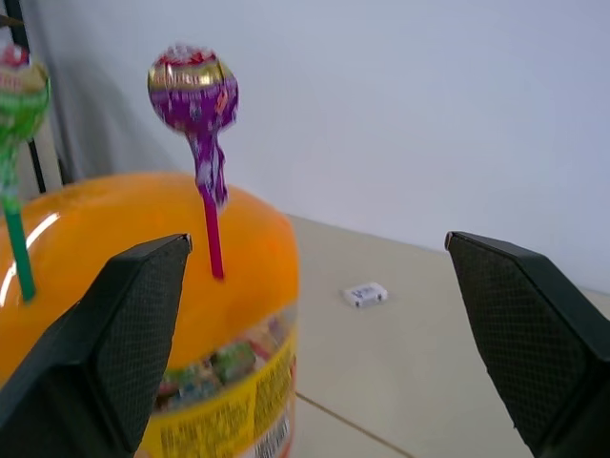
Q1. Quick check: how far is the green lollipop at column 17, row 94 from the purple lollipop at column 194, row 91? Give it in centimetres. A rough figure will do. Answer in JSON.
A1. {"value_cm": 5}

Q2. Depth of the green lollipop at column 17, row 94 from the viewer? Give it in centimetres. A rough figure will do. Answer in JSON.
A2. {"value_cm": 11}

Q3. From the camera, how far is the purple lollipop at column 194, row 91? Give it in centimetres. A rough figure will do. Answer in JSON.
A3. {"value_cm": 12}

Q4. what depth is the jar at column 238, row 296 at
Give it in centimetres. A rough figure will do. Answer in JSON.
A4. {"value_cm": 14}

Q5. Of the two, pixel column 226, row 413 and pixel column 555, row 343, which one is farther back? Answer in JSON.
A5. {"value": "pixel column 226, row 413"}

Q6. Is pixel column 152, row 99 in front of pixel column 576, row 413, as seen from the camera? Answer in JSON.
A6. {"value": false}

